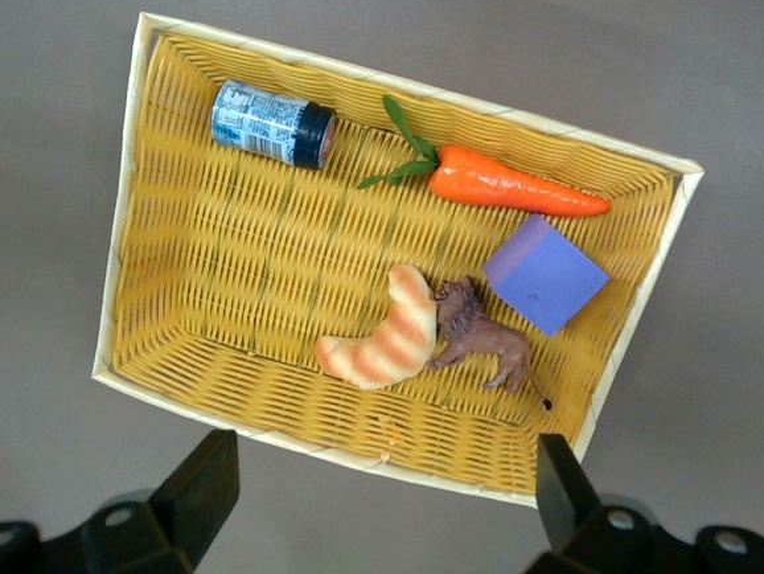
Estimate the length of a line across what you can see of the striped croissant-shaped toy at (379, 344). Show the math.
Real span ≈ 10.3 cm
Endpoints: (343, 379), (432, 294)
Span in pixels = √((432 − 343)² + (379 − 294)²) = 123 px
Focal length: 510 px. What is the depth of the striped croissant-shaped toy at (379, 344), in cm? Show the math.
Depth = focal length × real span ÷ span in pixels = 510 × 10.3 ÷ 123 = 42.7 cm
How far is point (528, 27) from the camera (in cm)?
38.6
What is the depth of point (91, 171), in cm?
42.0
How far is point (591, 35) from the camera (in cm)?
38.5
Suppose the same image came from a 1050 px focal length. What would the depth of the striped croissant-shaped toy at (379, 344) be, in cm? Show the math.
Depth = focal length × real span ÷ span in pixels = 1050 × 10.3 ÷ 123 = 87.9 cm
